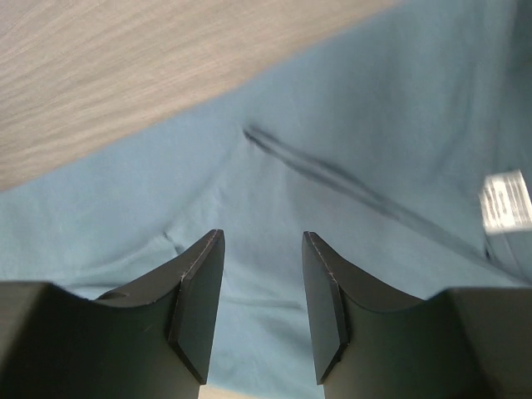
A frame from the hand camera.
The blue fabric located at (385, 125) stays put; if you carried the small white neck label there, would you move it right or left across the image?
Left

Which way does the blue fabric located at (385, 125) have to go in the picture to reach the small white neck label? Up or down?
Down

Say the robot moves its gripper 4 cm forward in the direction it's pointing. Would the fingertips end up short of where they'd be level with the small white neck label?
Nope

